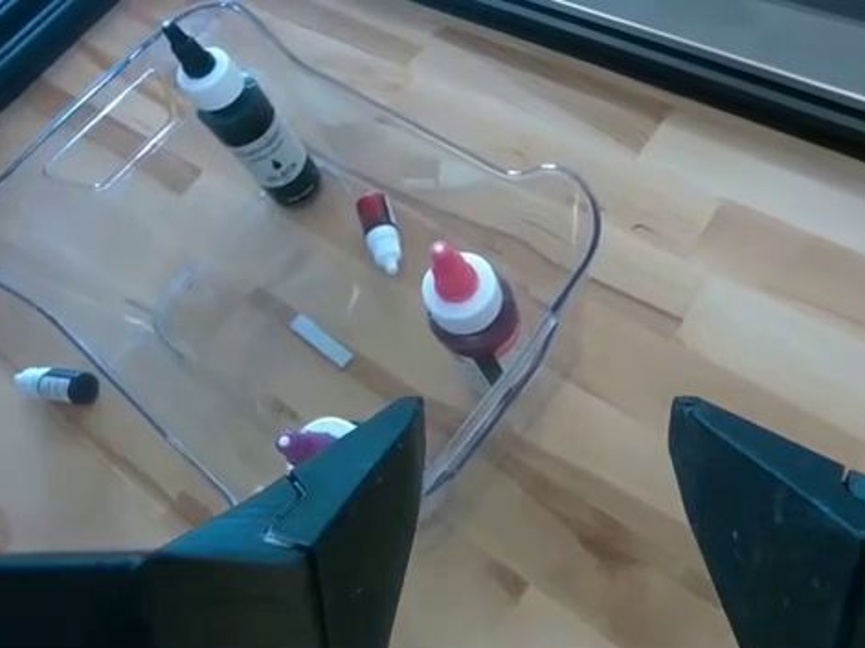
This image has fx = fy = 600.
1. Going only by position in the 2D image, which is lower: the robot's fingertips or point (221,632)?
Point (221,632) is lower in the 2D image.
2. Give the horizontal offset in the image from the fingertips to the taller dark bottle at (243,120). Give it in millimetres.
145mm left or so.
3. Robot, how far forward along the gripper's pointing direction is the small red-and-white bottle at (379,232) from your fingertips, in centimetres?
About 23.4cm along the axis.
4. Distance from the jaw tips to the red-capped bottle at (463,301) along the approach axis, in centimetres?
I'd say 9.8cm.
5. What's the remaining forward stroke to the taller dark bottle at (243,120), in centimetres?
22.7cm or so.
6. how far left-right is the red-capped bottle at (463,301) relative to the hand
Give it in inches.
I'd say 1.0in left.
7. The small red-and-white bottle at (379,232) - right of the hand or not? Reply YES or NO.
NO
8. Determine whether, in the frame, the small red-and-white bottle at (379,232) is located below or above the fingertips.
The small red-and-white bottle at (379,232) appears above the fingertips in the frame.
